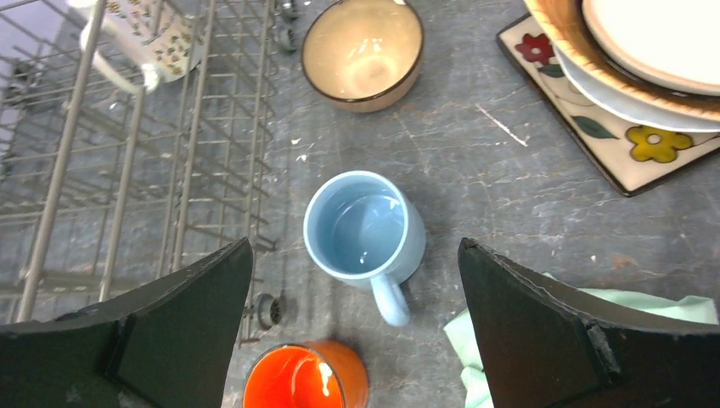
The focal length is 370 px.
Name the horizontal side of the orange mug near (308, 374), as seen in the picture, where the gripper is.
=> right
The spot occupied by the orange mug near (308, 374) is where the light-blue mug near (363, 227) needs to end up; what move in the camera's left/right, up/down and forward/back directions gets it there? (Unit: centimetres) Round it.
=> left by 5, down by 13 and back by 5
